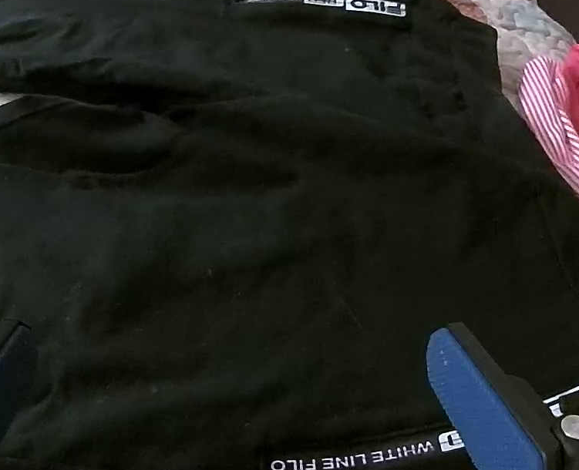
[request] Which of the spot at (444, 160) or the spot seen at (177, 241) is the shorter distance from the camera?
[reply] the spot seen at (177, 241)
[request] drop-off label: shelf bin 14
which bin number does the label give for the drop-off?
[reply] Bin 14
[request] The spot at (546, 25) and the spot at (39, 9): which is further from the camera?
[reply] the spot at (546, 25)
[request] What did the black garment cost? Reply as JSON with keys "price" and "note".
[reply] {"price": null, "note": "can't tell from the photo"}
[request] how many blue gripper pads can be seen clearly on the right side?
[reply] There is one blue pad on the right.
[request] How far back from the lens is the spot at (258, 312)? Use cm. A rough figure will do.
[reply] ~18 centimetres
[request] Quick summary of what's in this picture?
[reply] A black fabric item with white lettering lies spread out under a gripper, with patterned bedding and pink striped cloth at the top right.
